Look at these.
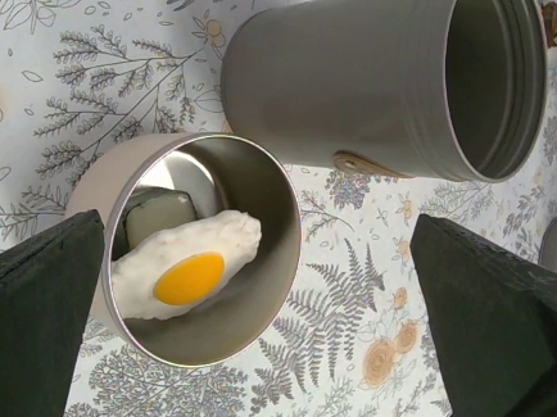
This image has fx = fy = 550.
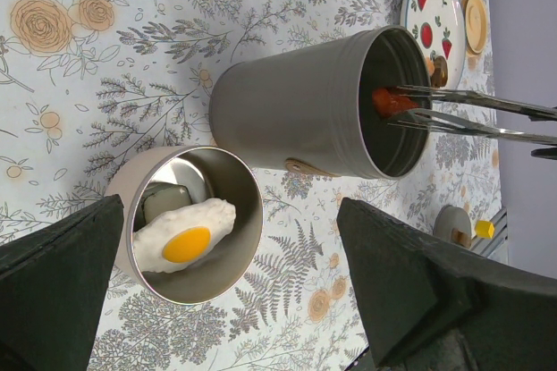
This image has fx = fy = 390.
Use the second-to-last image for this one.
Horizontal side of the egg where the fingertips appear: right
